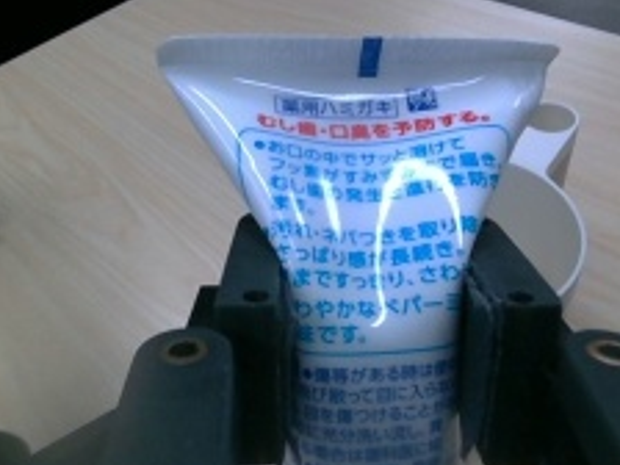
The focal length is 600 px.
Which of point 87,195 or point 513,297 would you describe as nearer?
point 513,297

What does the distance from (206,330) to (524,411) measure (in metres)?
0.042

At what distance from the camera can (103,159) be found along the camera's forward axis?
42.4cm

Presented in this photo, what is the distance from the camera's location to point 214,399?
6.3 centimetres

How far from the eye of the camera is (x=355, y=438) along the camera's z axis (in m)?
0.084

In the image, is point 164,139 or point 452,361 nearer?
point 452,361

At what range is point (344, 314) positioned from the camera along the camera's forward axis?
8.4 centimetres

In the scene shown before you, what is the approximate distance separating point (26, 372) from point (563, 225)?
0.265 metres

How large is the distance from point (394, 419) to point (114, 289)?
0.929 feet

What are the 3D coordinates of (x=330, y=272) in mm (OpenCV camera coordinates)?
(3, 6, 85)

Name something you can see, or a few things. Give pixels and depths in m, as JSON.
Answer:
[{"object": "cup", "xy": [543, 220], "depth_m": 0.217}, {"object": "tube", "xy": [361, 164], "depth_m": 0.087}]

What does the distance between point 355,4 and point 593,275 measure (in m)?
0.336

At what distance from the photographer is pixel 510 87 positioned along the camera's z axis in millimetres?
91

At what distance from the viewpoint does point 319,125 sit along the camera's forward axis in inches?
3.49

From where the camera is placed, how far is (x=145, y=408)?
61 millimetres

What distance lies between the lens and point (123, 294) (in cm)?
33.6

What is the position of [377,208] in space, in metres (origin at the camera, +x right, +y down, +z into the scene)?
(0.010, -0.003, 0.085)

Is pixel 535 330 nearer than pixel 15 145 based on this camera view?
Yes
